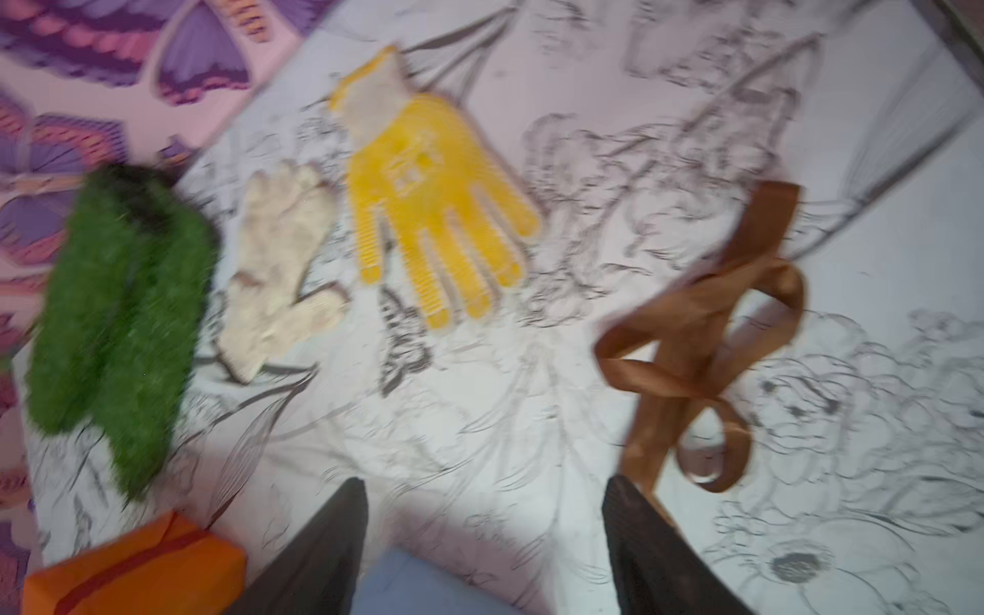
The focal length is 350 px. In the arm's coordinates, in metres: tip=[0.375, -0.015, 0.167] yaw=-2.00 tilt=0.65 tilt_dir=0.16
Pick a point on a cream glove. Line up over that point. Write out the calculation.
Cream glove: at (292, 208)
Spot straight below the gripper: (574, 395)
Gap right in the picture ≈ -0.258 m
Gap up in the picture ≈ 0.147 m
Picture right, in the arm's axes = (cos(yaw), sin(yaw)) = (cos(-2.00), sin(-2.00)) = (-0.416, -0.909)
Picture up, in the arm's axes = (-sin(yaw), cos(yaw)) = (0.909, -0.416)
Move = gap right × picture right + gap up × picture up = -0.258 × (-0.416, -0.909) + 0.147 × (0.909, -0.416) = (0.241, 0.173) m
Goal = tip + move = (0.375, -0.015) + (0.241, 0.173) = (0.616, 0.158) m
Length of the move = √(0.241² + 0.173²) = 0.297 m
Lined up before moving (within 0.02 m)? 0.297 ≥ 0.02, so no
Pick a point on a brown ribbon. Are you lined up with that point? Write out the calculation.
Brown ribbon: at (695, 366)
Spot straight below the gripper: (574, 395)
Gap right in the picture ≈ 0.072 m
Gap up in the picture ≈ 0.022 m
Picture right, in the arm's axes = (cos(yaw), sin(yaw)) = (cos(-2.00), sin(-2.00)) = (-0.416, -0.909)
Picture up, in the arm's axes = (-sin(yaw), cos(yaw)) = (0.909, -0.416)
Move = gap right × picture right + gap up × picture up = 0.072 × (-0.416, -0.909) + 0.022 × (0.909, -0.416) = (-0.010, -0.075) m
Goal = tip + move = (0.375, -0.015) + (-0.010, -0.075) = (0.365, -0.090) m
Length of the move = √((-0.010)² + (-0.075)²) = 0.076 m
Lined up (within 0.02 m)? 0.076 ≥ 0.02, so no
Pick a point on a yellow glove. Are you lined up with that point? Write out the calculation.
Yellow glove: at (425, 178)
Spot straight below the gripper: (574, 395)
Gap right in the picture ≈ -0.114 m
Gap up in the picture ≈ 0.156 m
Picture right, in the arm's axes = (cos(yaw), sin(yaw)) = (cos(-2.00), sin(-2.00)) = (-0.416, -0.909)
Picture up, in the arm's axes = (-sin(yaw), cos(yaw)) = (0.909, -0.416)
Move = gap right × picture right + gap up × picture up = -0.114 × (-0.416, -0.909) + 0.156 × (0.909, -0.416) = (0.189, 0.039) m
Goal = tip + move = (0.375, -0.015) + (0.189, 0.039) = (0.564, 0.024) m
Length of the move = √(0.189² + 0.039²) = 0.193 m
Lined up (within 0.02 m)? 0.193 ≥ 0.02, so no
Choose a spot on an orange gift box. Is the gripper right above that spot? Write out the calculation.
Orange gift box: at (169, 569)
Spot straight below the gripper: (574, 395)
Gap right in the picture ≈ -0.371 m
Gap up in the picture ≈ -0.173 m
Picture right, in the arm's axes = (cos(yaw), sin(yaw)) = (cos(-2.00), sin(-2.00)) = (-0.416, -0.909)
Picture up, in the arm's axes = (-sin(yaw), cos(yaw)) = (0.909, -0.416)
Move = gap right × picture right + gap up × picture up = -0.371 × (-0.416, -0.909) + (-0.173) × (0.909, -0.416) = (-0.003, 0.409) m
Goal = tip + move = (0.375, -0.015) + (-0.003, 0.409) = (0.372, 0.394) m
Length of the move = √((-0.003)² + 0.409²) = 0.409 m
Lined up (within 0.02 m)? 0.409 ≥ 0.02, so no
